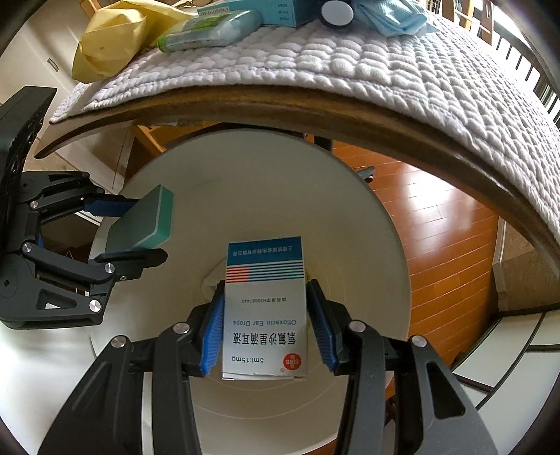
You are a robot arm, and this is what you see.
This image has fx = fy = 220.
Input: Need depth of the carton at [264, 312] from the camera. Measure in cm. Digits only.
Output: 9.5
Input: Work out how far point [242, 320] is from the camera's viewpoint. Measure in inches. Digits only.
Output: 3.7
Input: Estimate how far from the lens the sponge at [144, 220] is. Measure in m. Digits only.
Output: 0.125
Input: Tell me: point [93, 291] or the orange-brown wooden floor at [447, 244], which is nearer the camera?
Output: point [93, 291]
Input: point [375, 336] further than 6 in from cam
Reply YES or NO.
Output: NO.
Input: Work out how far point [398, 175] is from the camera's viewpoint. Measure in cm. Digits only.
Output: 93.6
